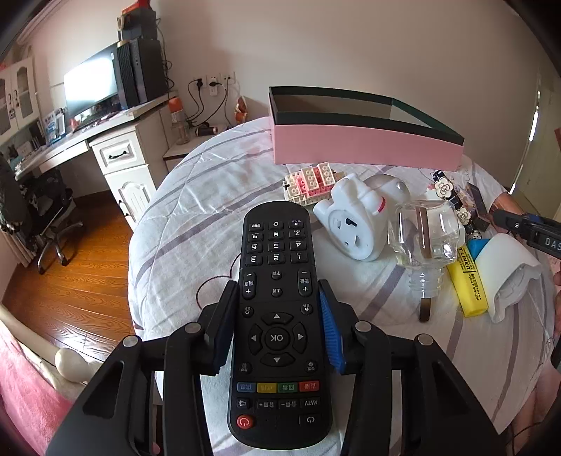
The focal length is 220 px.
What distance separates the bed near (196, 210) from the camera? Roughly is fine. Spell it out.
seventeen centimetres
distance camera the surface at (129, 184)
Roughly is fine. Spell it out.
eighty-six centimetres
Of the surface at (424, 96) and the black remote control near (277, 316), which one is farther from the camera?
the surface at (424, 96)
Which one is more distant from the lens: the surface at (190, 186) or the surface at (242, 389)?
the surface at (190, 186)
What's the 3D distance the surface at (424, 96) to the black remote control near (277, 316)? Roughly is fine. Spell it out.
one hundred seventy-five centimetres
Check which of the surface at (395, 121) and the surface at (107, 268) is farther from the camera.
the surface at (107, 268)
how far is it the surface at (216, 68) to the surface at (395, 121)
Roughly is fine. Spell it out.
one hundred twenty-one centimetres
